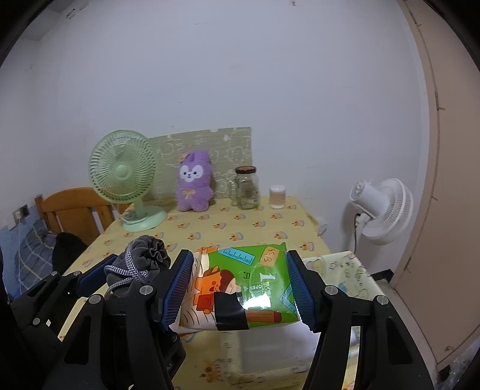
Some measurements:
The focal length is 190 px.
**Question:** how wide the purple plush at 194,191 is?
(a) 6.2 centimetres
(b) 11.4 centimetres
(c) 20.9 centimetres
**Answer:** (b)

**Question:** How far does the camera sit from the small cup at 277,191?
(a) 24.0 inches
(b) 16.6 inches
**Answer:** (a)

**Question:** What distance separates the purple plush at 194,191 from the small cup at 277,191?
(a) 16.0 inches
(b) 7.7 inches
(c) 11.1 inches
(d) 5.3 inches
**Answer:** (c)

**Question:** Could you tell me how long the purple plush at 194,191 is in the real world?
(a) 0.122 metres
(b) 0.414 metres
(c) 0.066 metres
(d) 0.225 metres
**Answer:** (d)

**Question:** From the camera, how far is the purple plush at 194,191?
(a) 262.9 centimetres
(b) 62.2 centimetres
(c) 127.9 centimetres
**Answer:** (b)

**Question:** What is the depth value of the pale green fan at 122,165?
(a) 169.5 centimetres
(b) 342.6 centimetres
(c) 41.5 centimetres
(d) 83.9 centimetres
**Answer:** (c)

